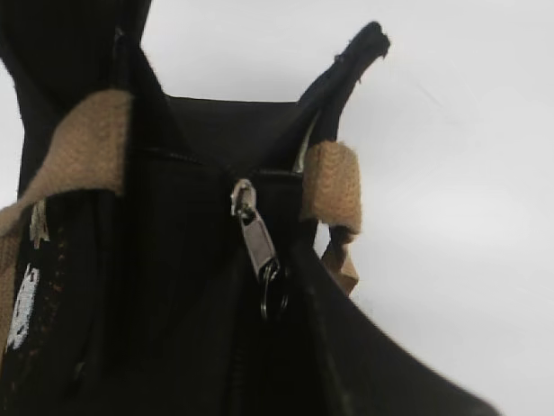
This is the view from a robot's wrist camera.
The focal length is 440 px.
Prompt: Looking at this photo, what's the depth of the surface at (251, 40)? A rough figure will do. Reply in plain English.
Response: Approximately 350 millimetres.

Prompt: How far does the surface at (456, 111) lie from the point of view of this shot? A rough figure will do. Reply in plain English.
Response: Roughly 363 millimetres.

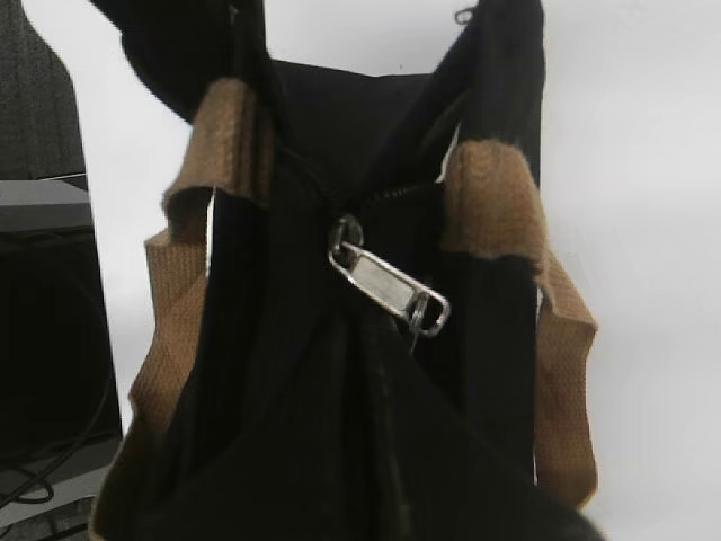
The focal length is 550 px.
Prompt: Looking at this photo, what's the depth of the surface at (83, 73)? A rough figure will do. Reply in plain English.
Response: Approximately 360 millimetres.

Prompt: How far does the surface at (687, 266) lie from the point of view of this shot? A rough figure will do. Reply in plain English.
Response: Roughly 332 millimetres.

